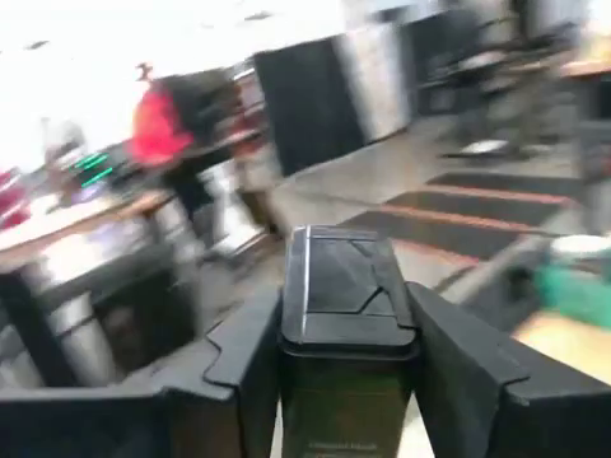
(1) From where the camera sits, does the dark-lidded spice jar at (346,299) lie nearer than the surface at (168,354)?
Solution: yep
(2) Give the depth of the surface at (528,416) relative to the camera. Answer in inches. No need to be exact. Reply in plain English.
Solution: The camera sees the surface at (528,416) at a depth of 2 inches.
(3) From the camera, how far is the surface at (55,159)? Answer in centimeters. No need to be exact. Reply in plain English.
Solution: The z-distance from the camera to the surface at (55,159) is 270 centimeters.
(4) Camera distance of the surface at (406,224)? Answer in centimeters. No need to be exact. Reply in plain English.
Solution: Measured from the camera, the surface at (406,224) is 322 centimeters away.
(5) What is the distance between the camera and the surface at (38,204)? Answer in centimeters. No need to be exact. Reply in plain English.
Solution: Looking through the camera, the surface at (38,204) is about 254 centimeters away.
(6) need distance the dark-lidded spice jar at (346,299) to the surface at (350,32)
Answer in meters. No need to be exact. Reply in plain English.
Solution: Straight-line distance, the dark-lidded spice jar at (346,299) to the surface at (350,32): 6.11 meters.
